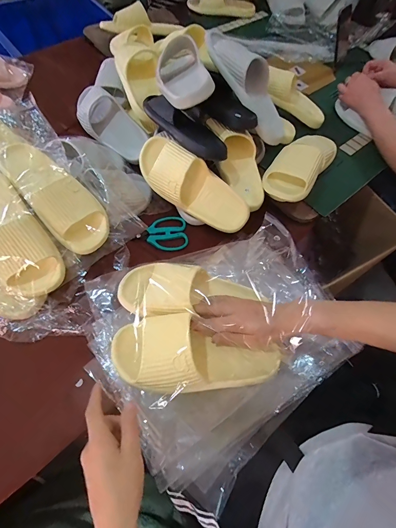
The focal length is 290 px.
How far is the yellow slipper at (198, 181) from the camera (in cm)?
58.6
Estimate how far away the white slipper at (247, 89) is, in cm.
65.5
